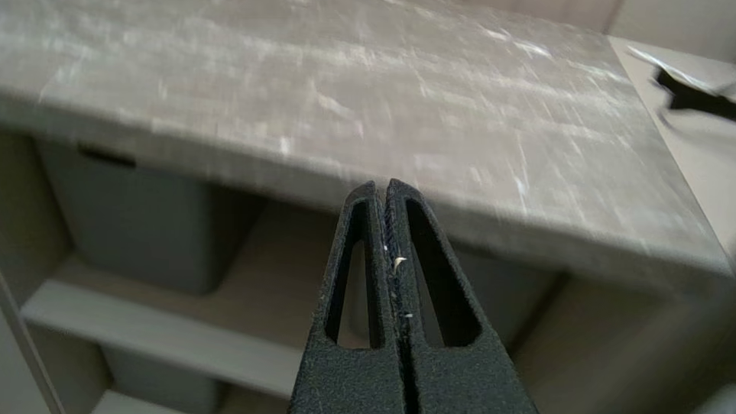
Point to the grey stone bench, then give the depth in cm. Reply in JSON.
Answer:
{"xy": [309, 81], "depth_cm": 47.0}

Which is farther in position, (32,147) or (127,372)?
(127,372)

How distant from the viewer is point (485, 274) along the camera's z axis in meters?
0.627

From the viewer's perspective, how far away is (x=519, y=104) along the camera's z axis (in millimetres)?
507

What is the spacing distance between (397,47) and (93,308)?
57.3 cm

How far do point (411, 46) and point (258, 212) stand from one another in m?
0.460

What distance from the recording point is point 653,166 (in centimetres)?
45.2

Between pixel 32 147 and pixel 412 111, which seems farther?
pixel 32 147

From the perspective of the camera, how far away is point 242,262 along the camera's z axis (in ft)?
2.745

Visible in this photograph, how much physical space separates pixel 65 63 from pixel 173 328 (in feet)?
1.407

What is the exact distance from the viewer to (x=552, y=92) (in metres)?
0.548

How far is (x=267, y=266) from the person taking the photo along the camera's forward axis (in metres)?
0.842

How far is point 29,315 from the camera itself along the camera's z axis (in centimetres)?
69.1

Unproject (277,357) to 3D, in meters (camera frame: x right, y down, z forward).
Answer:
(-0.133, 0.220, 0.714)

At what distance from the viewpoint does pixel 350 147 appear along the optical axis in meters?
0.390

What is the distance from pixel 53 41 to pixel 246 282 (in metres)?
0.464

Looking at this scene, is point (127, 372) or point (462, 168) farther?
point (127, 372)

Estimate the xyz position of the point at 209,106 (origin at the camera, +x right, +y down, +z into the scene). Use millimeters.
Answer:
(-131, -83, 403)
